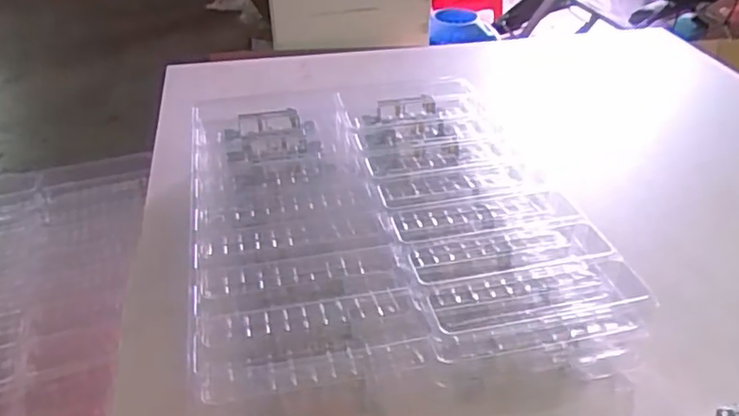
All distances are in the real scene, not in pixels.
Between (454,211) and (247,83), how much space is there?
587 millimetres

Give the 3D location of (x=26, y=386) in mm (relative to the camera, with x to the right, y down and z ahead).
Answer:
(-356, 186, 631)

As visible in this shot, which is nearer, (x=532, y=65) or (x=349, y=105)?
(x=349, y=105)

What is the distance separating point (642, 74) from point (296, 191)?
806mm

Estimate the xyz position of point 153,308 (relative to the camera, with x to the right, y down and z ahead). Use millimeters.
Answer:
(-208, 97, 586)

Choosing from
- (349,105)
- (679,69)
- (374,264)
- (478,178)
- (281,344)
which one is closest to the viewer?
(281,344)

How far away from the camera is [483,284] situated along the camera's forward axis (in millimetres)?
495

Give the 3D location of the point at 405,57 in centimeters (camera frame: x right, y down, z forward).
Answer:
(6.6, -27.7, 111.8)

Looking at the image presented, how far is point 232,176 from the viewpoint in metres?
0.635

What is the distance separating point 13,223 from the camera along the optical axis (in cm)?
86.3

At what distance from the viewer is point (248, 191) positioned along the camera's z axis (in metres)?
0.613

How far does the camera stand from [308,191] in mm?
623

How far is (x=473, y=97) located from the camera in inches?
30.53

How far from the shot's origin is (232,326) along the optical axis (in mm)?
461

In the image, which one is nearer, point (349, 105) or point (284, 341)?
point (284, 341)

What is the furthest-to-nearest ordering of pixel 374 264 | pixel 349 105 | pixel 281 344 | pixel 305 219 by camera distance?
1. pixel 349 105
2. pixel 305 219
3. pixel 374 264
4. pixel 281 344

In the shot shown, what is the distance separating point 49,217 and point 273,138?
40.7cm

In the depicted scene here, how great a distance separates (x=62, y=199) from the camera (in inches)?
35.96

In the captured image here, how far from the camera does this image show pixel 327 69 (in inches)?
42.35

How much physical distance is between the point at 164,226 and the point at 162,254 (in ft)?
0.149

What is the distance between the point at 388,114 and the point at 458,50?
0.452 m

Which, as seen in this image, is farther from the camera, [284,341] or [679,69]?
[679,69]

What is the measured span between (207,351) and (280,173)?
25.2 centimetres
